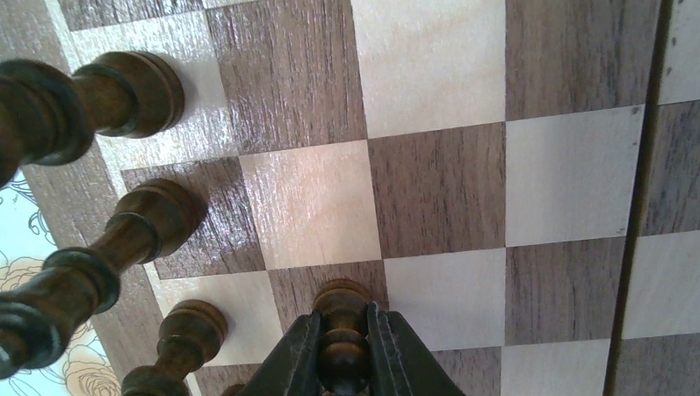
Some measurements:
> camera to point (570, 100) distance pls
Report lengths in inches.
It's about 3.1 inches away.
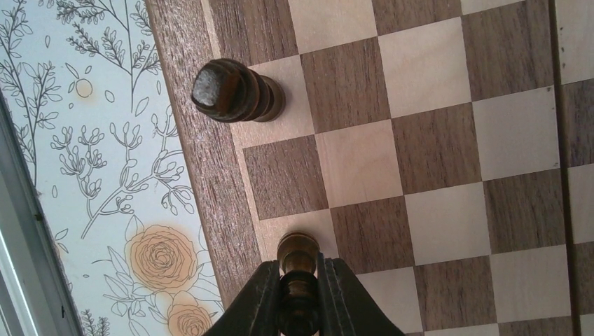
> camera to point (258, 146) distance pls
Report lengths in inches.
It's about 4.8 inches away.
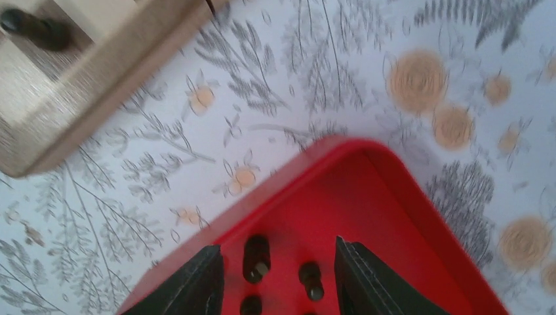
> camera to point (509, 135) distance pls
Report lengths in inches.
It's about 7.6 inches away.
